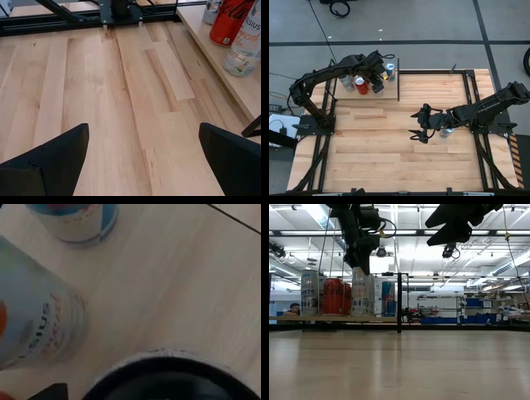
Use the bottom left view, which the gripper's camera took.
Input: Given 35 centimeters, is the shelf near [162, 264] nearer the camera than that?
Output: Yes
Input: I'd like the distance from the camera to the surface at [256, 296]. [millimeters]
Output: It's roughly 238 millimeters from the lens.
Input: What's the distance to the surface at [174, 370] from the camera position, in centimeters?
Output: It's about 8.4 centimeters away.
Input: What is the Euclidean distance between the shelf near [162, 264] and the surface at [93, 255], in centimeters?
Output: approx 4.7 centimeters
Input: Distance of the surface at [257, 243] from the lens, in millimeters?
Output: Roughly 243 millimeters.
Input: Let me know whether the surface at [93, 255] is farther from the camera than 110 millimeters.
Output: Yes
